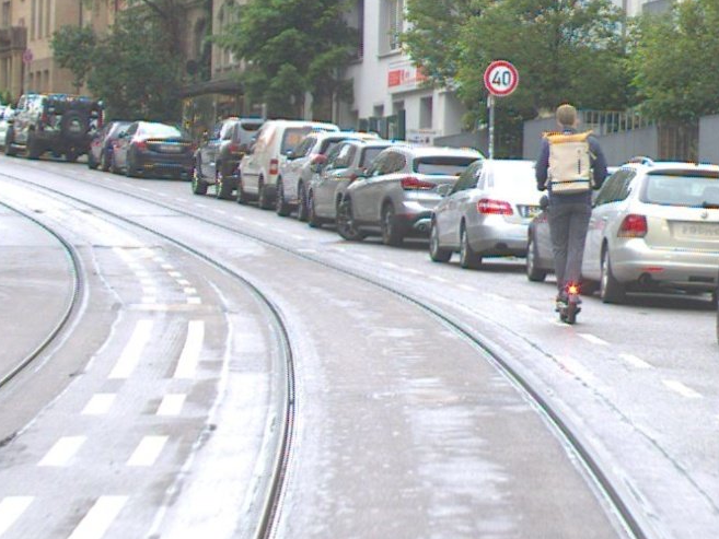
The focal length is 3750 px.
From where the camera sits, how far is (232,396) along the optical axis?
20699mm

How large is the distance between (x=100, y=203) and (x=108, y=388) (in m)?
47.7

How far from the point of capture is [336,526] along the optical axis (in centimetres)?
1408

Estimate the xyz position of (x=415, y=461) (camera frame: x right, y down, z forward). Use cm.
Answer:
(26, 89, 1743)

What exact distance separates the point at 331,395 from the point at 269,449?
377 centimetres

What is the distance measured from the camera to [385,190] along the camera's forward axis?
6194cm

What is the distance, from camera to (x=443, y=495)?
15.6 meters

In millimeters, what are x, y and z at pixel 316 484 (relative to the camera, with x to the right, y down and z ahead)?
(-180, 914, 16085)

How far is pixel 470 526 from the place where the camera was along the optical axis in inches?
577

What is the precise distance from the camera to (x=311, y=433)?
729 inches

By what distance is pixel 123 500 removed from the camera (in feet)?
50.3

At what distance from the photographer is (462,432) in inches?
735

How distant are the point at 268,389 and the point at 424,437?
3495 millimetres

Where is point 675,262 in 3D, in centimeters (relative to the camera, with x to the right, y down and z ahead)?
(311, -6, 3690)

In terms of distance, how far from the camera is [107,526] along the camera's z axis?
14395 millimetres
